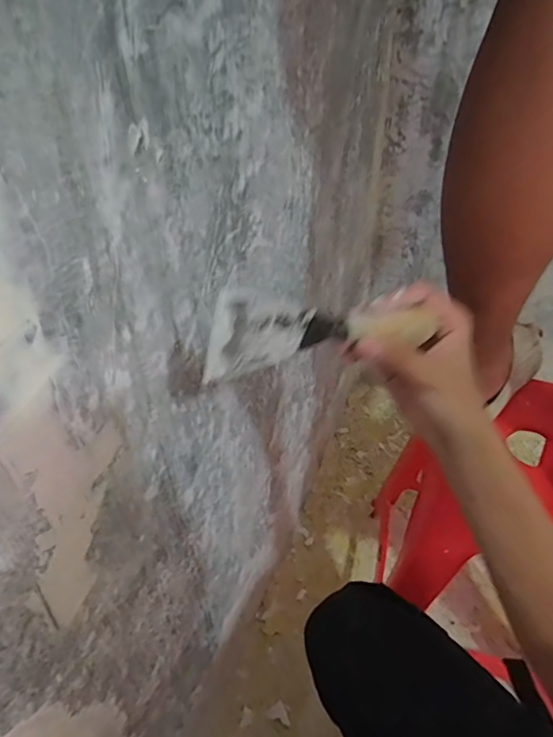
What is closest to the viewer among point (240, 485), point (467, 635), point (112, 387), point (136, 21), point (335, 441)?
point (136, 21)

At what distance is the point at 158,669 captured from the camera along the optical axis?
1.786 ft

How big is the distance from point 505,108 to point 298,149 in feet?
0.77

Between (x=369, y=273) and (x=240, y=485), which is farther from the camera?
(x=369, y=273)

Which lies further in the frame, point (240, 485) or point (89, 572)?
point (240, 485)

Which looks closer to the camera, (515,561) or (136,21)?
(136,21)

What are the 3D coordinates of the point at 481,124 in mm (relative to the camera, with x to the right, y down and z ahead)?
(164, -195, 392)

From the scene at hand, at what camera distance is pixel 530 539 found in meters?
0.38

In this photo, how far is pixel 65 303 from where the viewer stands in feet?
0.92

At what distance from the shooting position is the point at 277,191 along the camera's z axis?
52.6cm

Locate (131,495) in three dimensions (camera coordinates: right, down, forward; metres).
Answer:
(-0.119, 0.104, 0.399)

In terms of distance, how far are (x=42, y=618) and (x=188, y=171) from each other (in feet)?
1.07

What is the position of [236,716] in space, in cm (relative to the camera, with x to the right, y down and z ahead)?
(-6.6, 57.4, 80.6)

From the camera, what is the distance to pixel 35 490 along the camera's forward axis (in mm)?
292

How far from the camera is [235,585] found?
2.476 ft

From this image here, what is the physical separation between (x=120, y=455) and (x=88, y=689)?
0.698 feet

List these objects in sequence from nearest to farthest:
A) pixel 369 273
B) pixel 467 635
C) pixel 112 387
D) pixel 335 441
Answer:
pixel 112 387 → pixel 467 635 → pixel 369 273 → pixel 335 441

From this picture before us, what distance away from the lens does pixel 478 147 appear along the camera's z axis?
40.1 cm

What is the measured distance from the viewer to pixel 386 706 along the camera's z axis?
54.0 cm

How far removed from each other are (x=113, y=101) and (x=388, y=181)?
31.16 inches

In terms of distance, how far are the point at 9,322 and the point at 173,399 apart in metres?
0.19

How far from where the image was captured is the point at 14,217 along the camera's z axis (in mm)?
235

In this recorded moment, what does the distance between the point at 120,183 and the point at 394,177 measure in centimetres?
78.4
